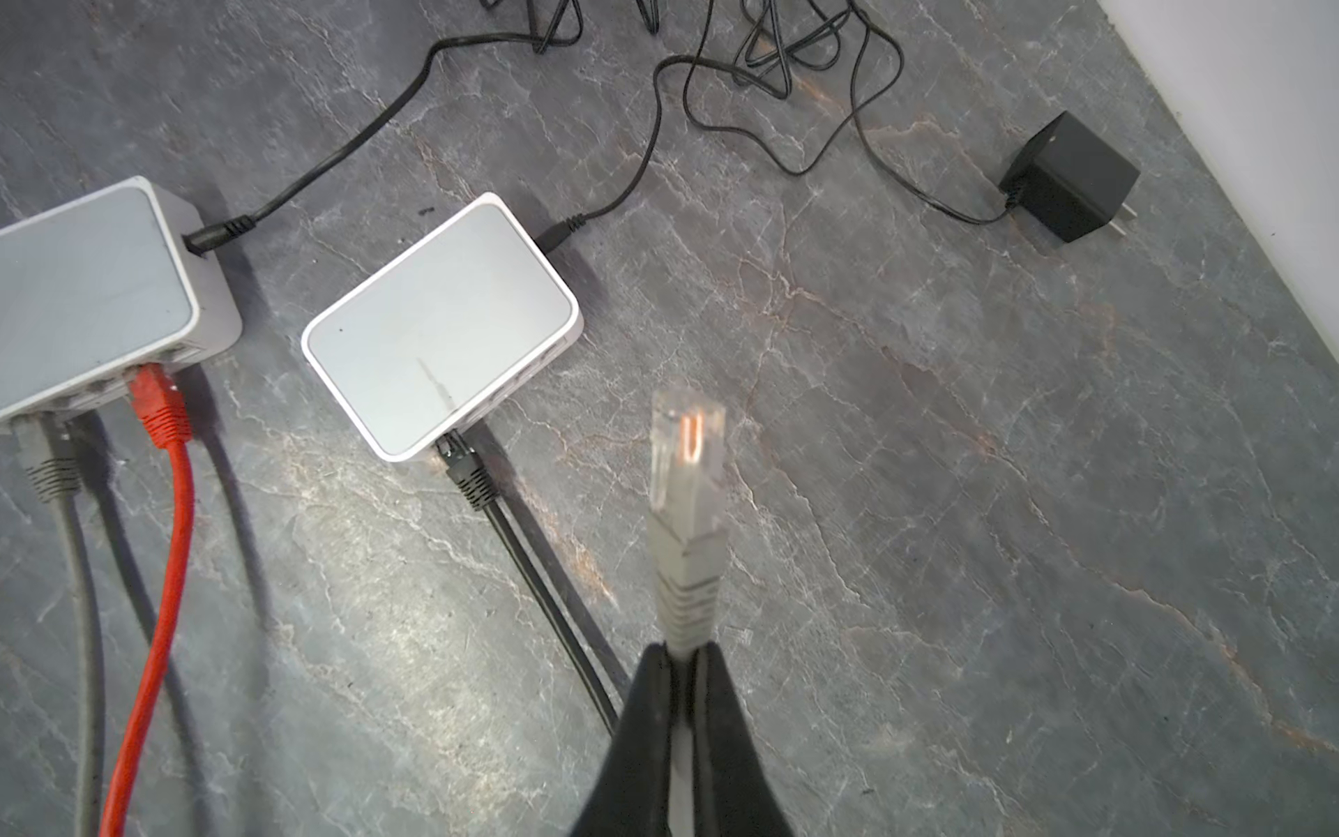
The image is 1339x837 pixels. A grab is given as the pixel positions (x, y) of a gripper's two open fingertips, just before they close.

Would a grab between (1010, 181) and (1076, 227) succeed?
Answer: No

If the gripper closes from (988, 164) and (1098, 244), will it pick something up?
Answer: Yes

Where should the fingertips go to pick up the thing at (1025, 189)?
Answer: [[1004, 130], [1082, 259]]

